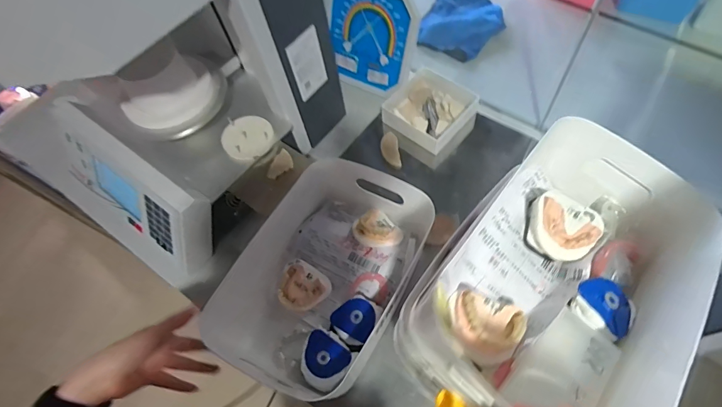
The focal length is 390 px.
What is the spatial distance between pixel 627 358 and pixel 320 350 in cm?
35.6

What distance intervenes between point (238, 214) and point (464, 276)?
41.3cm

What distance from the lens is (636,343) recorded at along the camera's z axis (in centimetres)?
35.2

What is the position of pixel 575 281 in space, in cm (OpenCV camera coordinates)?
(23.4, 8.5, 40.3)

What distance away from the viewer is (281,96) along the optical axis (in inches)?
24.28

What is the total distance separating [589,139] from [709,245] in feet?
0.52

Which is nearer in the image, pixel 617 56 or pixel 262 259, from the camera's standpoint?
pixel 262 259

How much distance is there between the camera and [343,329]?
1.773ft

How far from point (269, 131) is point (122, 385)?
1.268ft

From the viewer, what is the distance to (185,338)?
480mm

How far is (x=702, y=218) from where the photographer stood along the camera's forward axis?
0.38m

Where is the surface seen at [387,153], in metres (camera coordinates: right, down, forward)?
(0.050, -0.090, 0.718)

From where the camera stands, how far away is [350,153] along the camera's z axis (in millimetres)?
747

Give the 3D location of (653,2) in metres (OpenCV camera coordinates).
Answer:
(0.611, -0.417, 0.792)

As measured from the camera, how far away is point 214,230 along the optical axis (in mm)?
640

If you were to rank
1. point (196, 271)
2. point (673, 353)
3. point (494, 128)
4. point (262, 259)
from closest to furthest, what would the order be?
point (673, 353), point (262, 259), point (196, 271), point (494, 128)

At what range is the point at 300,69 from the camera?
60.2cm

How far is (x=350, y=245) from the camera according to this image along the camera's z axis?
0.59 m

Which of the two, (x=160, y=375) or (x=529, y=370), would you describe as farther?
(x=160, y=375)

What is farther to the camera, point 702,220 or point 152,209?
point 152,209

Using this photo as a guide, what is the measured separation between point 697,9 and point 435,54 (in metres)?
0.55

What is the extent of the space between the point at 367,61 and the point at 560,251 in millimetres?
528

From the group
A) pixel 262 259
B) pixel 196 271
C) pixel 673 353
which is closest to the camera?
pixel 673 353
